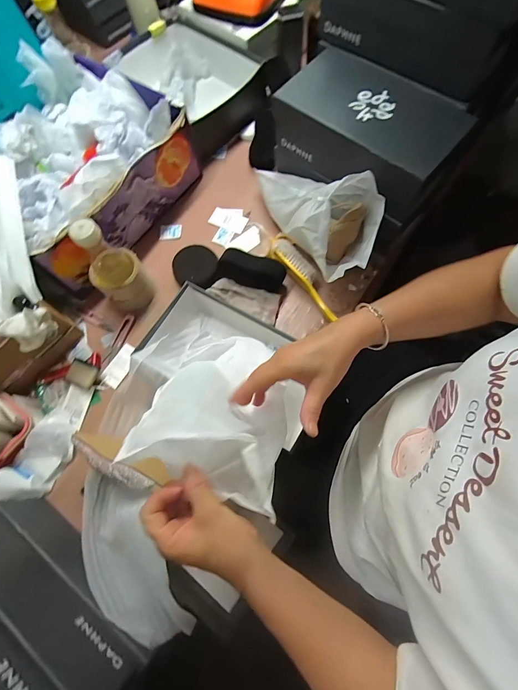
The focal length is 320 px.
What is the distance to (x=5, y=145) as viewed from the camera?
0.59m

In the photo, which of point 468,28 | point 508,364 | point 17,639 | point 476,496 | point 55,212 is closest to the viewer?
point 476,496

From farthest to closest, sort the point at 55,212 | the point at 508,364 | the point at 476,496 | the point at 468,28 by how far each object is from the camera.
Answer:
the point at 55,212 > the point at 468,28 > the point at 508,364 > the point at 476,496

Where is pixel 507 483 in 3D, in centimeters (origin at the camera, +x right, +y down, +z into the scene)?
(16.5, 9.2, 20.3)

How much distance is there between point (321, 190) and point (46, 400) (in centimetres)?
60.7

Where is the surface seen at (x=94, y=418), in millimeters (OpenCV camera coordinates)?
(-292, 132, 585)

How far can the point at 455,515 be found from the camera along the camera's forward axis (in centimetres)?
22.5

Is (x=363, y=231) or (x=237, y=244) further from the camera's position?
(x=237, y=244)

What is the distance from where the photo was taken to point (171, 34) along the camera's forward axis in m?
0.79

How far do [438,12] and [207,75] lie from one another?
0.57 m

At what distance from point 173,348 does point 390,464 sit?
1.301ft

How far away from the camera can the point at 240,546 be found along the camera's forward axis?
29.2 centimetres

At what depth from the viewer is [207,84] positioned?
85.6 centimetres

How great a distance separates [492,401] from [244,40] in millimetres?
885

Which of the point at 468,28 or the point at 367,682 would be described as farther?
the point at 468,28

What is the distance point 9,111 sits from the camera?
63.6 centimetres

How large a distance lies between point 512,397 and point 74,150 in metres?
0.80

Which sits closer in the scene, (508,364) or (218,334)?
(508,364)

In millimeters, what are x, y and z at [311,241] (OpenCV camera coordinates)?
(92, -175, 551)

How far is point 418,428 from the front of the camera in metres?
0.33

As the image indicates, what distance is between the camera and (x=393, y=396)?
42.0 cm

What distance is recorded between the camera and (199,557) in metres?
0.28

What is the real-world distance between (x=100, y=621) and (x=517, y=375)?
0.52 metres
